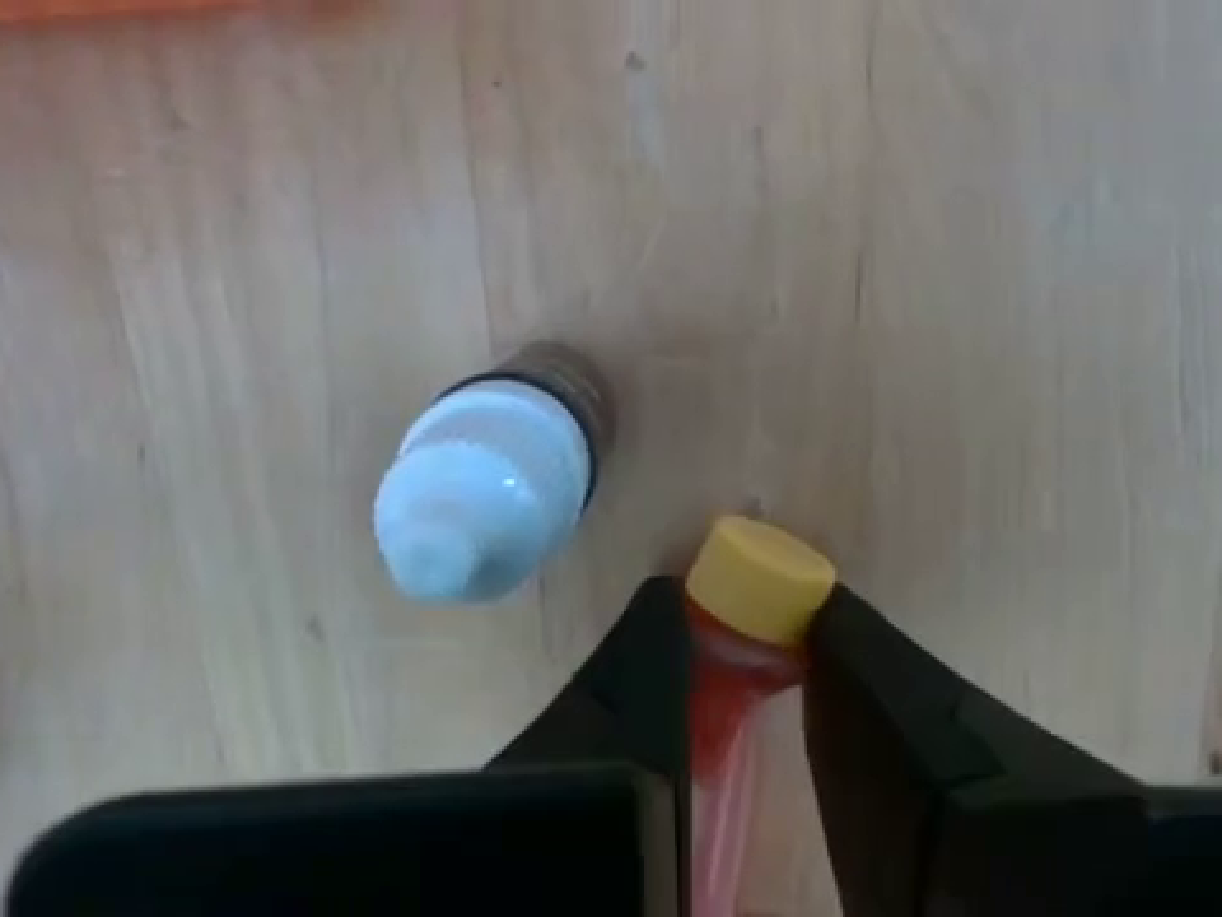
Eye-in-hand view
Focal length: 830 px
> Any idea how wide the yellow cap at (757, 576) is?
1.4 cm
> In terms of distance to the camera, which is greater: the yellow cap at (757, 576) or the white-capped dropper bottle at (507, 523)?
the yellow cap
